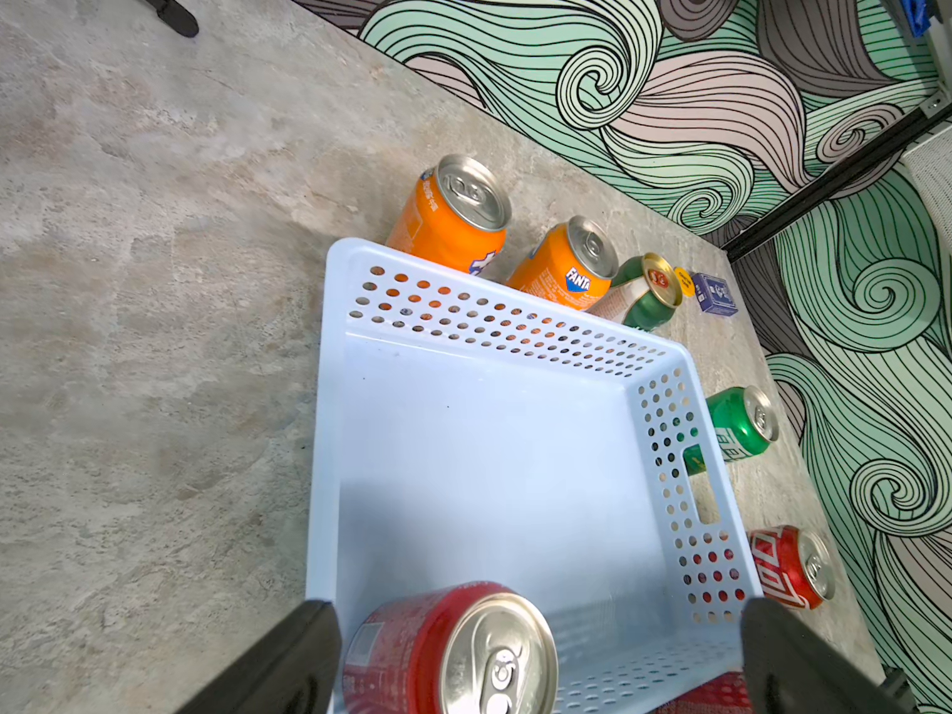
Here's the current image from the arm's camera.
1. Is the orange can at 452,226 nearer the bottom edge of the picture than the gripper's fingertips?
No.
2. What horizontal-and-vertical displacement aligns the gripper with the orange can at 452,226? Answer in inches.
In the plane perpendicular to the gripper's axis, the tool must move to align with the orange can at 452,226 by 2.1 inches to the left and 2.0 inches up.
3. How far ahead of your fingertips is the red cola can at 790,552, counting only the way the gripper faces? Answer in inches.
Projected onto the approach axis, the distance from the fingertips to the red cola can at 790,552 comes to 7.5 inches.
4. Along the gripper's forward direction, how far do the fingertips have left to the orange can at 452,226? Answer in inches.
The approach depth from the fingertips to the orange can at 452,226 is about 8.2 inches.
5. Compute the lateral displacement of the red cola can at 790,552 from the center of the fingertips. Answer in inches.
The lateral move that lines the hand up with the red cola can at 790,552 is 8.3 inches to the right.
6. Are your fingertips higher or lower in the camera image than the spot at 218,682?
In the camera image, the fingertips appear higher than the spot at 218,682.
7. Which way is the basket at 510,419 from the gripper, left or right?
To center on the basket at 510,419, the arm must translate left.
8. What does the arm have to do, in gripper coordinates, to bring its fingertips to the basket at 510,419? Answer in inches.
In the end effector's own frame, reaching the basket at 510,419 takes a move of 0.9 inches to the left, 3.9 inches down and 9.5 inches forward.
